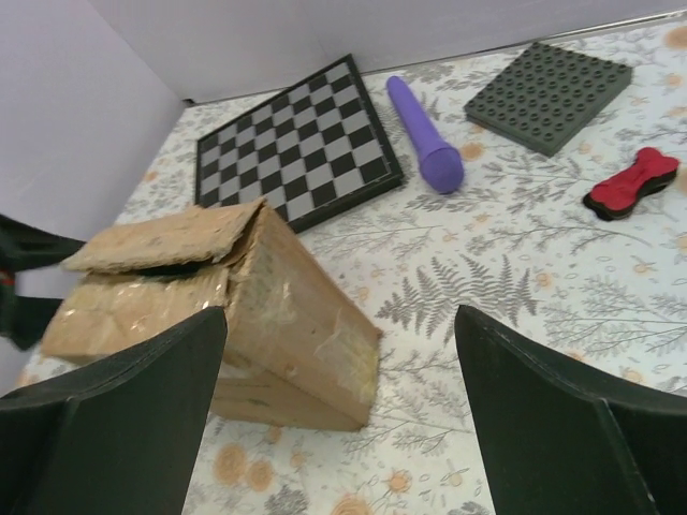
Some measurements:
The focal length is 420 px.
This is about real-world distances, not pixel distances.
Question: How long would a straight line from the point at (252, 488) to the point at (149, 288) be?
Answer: About 24.5 cm

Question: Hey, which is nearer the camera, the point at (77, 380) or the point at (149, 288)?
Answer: The point at (77, 380)

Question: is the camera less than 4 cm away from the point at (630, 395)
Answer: No

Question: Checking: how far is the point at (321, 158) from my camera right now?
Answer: About 58.5 cm

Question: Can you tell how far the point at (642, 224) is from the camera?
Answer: About 37.8 cm

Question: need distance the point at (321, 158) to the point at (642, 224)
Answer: About 38.2 cm

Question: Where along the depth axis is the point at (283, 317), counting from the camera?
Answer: About 27.6 cm

